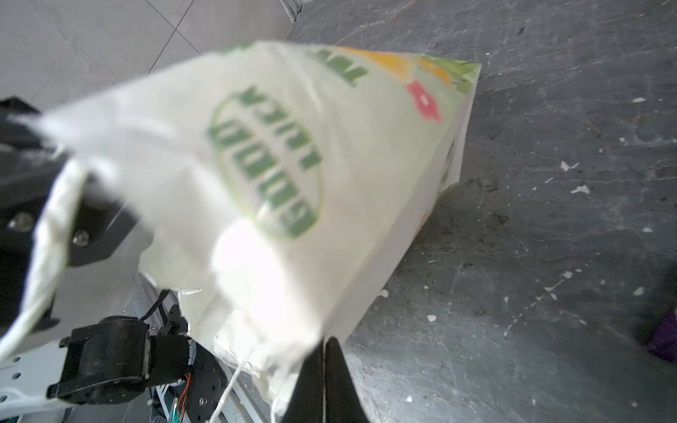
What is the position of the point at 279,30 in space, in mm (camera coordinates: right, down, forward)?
(-126, -484, 677)

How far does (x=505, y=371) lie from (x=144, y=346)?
1.323 ft

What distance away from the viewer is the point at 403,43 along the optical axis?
0.380 meters

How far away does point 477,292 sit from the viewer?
0.221 m

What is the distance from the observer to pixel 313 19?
0.567 m

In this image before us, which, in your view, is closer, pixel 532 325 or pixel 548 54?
pixel 532 325

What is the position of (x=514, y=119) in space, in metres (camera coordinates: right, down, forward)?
(0.207, -0.093, 0.256)

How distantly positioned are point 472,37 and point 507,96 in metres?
0.110

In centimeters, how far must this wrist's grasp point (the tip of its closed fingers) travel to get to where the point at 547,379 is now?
20.4

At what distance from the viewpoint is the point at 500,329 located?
8.01 inches

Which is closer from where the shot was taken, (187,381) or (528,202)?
(528,202)

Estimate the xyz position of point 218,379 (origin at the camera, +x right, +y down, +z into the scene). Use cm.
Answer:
(-14.8, 22.1, 33.2)

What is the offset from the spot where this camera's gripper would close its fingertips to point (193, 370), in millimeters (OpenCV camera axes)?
(-200, 180, 271)

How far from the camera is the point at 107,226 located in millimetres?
107

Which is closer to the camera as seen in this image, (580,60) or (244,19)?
(580,60)

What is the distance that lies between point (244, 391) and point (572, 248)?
38.7 centimetres

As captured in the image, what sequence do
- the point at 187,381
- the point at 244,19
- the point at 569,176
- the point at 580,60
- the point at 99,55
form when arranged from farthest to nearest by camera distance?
the point at 244,19
the point at 99,55
the point at 187,381
the point at 580,60
the point at 569,176

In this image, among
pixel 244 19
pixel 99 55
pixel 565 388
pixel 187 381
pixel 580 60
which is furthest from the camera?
pixel 244 19

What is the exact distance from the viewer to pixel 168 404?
0.376 meters

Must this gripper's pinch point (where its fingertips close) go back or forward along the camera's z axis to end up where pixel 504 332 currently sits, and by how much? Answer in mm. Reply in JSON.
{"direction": "forward", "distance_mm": 107}

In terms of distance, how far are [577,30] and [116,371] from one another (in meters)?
0.621

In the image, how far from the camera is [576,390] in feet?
0.562

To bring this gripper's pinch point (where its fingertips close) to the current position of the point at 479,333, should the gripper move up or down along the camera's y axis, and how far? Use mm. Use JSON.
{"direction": "down", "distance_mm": 51}

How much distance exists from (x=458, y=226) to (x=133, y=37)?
65.5 centimetres

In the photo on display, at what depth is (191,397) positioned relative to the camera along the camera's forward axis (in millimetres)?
349

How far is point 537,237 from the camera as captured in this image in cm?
21.2

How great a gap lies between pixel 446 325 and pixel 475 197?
125mm
